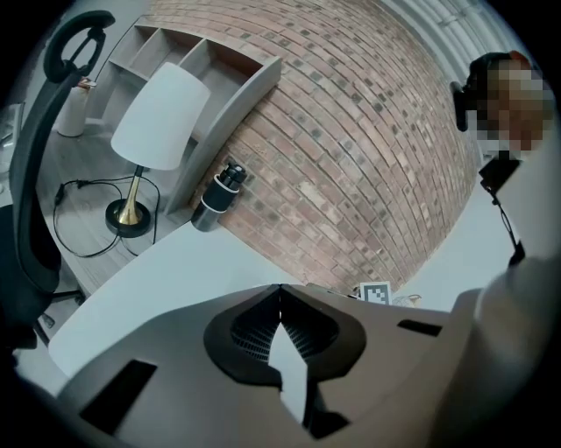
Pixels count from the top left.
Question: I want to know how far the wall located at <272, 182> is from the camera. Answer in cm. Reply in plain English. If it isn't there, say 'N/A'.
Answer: About 48.2 centimeters from the camera.

